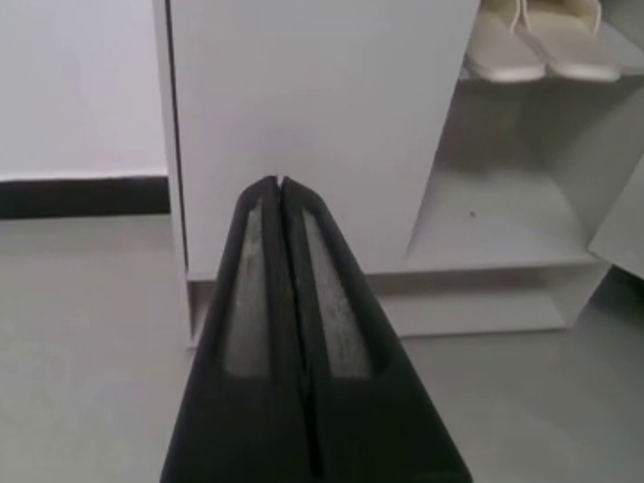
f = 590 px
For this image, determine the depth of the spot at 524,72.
It's roughly 59.5 cm from the lens.

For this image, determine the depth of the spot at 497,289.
It's roughly 88.2 cm from the lens.

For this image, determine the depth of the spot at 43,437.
It's roughly 65.7 cm from the lens.

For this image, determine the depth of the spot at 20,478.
It's roughly 62.0 cm from the lens.

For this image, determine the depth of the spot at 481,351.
It's roughly 84.0 cm from the lens.

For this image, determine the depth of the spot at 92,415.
It's roughly 68.4 cm from the lens.

